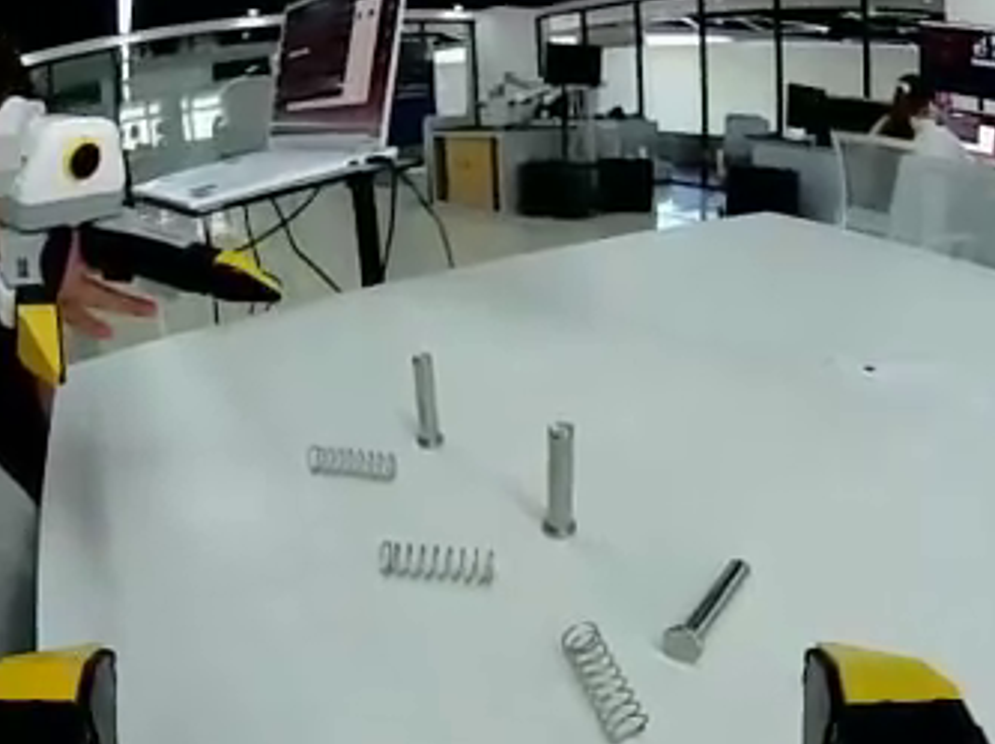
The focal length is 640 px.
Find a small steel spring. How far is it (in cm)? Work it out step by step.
Position in the image: (398, 557)
Opposite edges: (379, 559), (493, 567)
Span in pixels = sqrt((493 - 379)^2 + (567 - 559)^2) = 114 px
Real span ≈ 5.5 cm
Depth = focal length * real span / span in pixels = 640 * 5.5 / 114 = 30.9 cm
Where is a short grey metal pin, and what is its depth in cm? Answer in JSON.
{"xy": [685, 637], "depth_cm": 22.4}
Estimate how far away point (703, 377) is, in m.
0.491
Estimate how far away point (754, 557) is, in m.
0.279
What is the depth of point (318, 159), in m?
0.722
